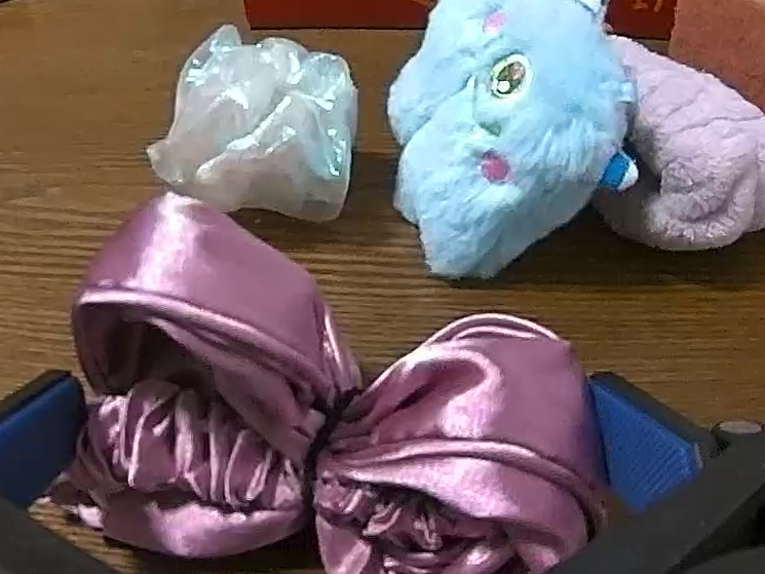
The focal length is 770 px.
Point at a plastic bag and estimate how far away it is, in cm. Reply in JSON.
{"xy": [262, 126], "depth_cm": 22.1}
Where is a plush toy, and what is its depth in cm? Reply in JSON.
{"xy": [498, 126], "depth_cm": 20.0}
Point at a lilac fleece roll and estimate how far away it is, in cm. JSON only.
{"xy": [714, 157], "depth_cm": 19.3}
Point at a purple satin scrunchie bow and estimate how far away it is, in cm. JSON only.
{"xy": [334, 424], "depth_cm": 12.3}
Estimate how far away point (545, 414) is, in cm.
11.5
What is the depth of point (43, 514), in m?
0.144
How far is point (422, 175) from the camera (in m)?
0.223
